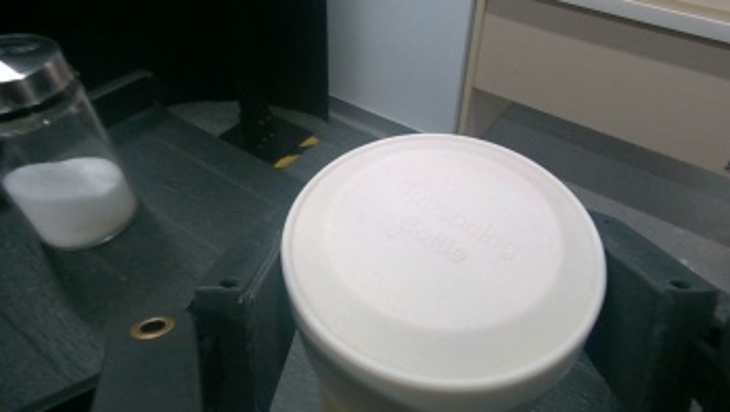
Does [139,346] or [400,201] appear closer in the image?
[139,346]

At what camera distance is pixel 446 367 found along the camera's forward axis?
6.9 centimetres

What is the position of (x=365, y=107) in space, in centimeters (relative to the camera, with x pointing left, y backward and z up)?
(-0.3, -195.9, 42.2)

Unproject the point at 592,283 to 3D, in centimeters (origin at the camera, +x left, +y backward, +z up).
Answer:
(-4.0, -7.6, -1.3)

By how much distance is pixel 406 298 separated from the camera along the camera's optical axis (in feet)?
0.255

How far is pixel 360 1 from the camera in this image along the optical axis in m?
1.631

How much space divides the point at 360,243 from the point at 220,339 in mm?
29

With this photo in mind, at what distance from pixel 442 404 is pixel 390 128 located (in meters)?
1.903

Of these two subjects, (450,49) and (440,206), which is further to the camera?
(450,49)

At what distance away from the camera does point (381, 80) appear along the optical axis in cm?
181.8

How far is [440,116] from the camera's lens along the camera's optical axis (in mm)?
1776

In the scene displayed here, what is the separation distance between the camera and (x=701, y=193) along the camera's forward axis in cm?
143.9

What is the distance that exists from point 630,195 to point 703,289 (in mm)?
1666

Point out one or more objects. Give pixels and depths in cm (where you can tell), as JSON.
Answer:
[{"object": "metal cap", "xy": [11, 67]}, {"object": "white lid", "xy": [442, 258], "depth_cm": 8.3}]

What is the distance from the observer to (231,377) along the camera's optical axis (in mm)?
79

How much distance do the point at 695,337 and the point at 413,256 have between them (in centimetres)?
4.9

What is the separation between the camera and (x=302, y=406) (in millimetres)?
408

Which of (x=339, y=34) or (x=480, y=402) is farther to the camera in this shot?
(x=339, y=34)
